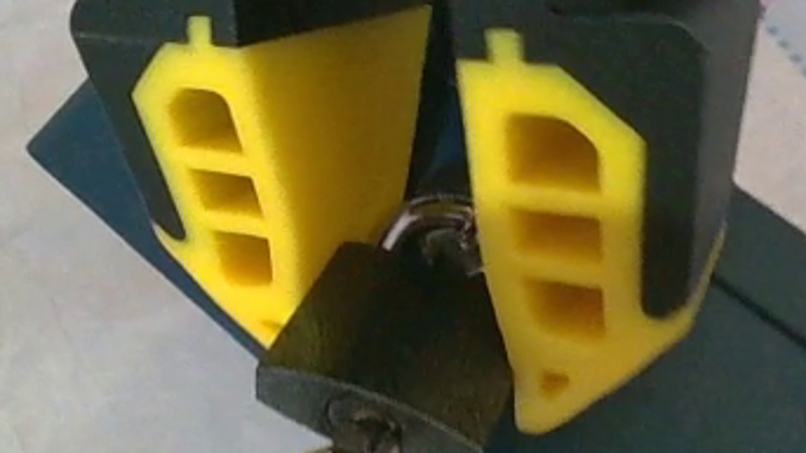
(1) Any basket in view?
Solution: no
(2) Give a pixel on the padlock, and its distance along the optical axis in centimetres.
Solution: [388, 367], 12 cm
